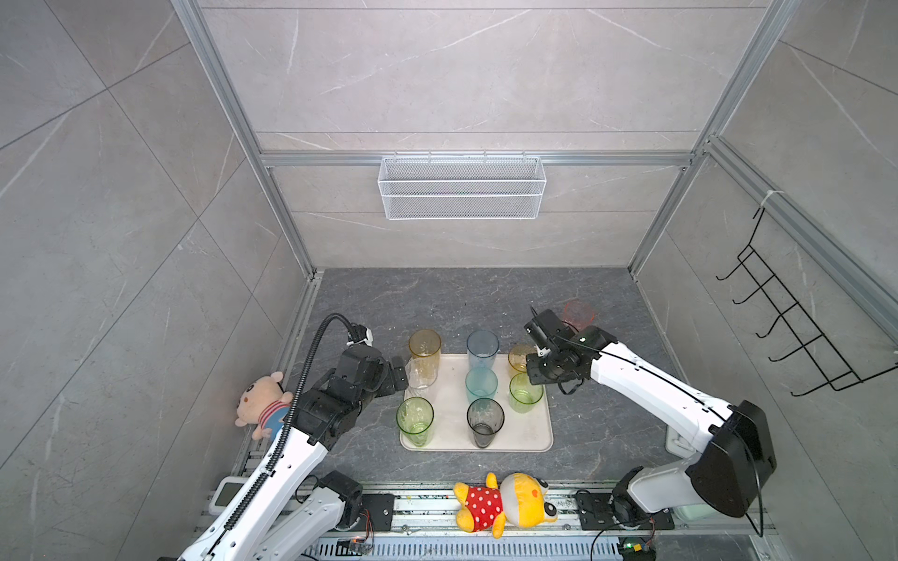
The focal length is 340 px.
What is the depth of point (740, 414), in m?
0.435
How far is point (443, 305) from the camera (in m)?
1.129
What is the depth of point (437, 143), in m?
0.922
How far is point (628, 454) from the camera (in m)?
0.834
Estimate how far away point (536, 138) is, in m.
0.913
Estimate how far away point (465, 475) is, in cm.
80.2
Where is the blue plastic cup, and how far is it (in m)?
(483, 343), 0.903 m
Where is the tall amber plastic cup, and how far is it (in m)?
(424, 357), 0.860 m
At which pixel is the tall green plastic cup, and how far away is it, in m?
(415, 421), 0.851 m
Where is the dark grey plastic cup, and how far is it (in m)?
(486, 417), 0.719 m
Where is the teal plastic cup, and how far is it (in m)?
(480, 382), 0.917 m
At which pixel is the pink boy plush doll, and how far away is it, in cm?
(255, 406), 84.1 cm
